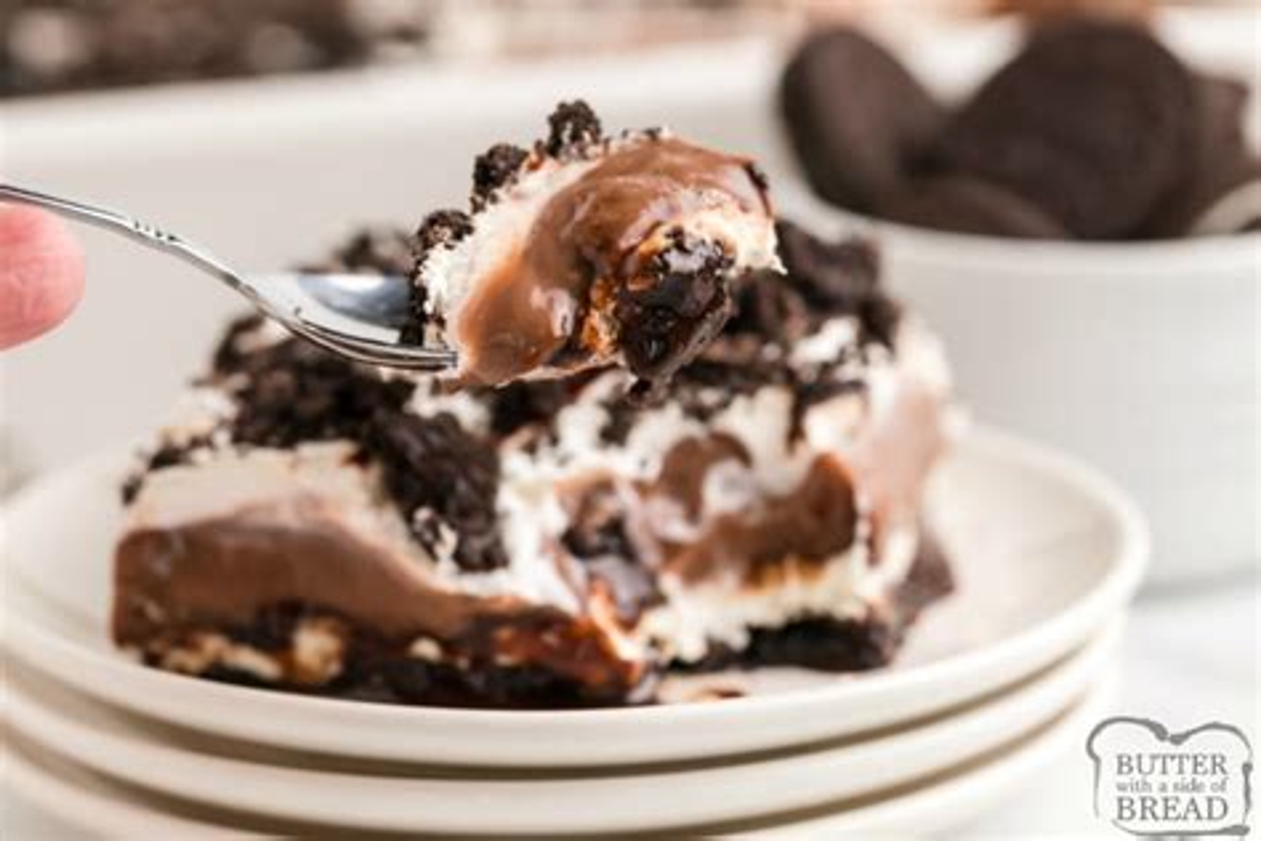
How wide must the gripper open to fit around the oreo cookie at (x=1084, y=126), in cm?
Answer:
4.0 cm.
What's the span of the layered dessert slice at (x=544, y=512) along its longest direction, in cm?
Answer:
10.0 cm.
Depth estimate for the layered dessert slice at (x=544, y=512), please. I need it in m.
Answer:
0.379 m.
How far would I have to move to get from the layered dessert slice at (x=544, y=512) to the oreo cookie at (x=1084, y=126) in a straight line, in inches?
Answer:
5.9 in.
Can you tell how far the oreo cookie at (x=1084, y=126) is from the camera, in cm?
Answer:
48.9 cm.
